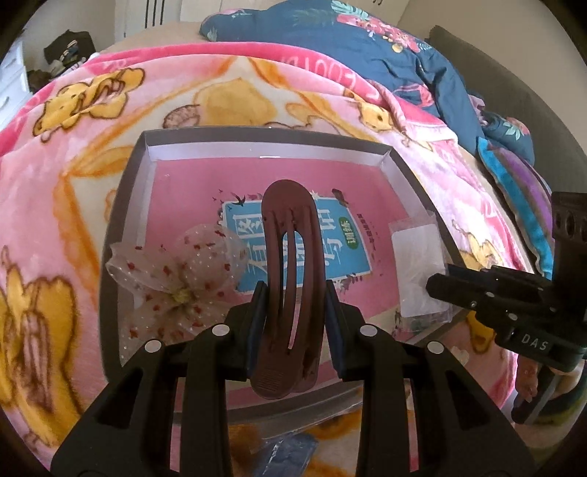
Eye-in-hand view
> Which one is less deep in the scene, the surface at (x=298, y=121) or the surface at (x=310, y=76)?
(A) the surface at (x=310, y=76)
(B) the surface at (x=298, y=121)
B
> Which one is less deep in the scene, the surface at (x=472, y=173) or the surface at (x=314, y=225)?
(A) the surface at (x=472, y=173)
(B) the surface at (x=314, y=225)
B
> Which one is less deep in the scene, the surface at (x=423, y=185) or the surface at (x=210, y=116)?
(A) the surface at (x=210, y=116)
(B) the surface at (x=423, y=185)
A
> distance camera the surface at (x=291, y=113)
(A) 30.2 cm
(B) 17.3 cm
A
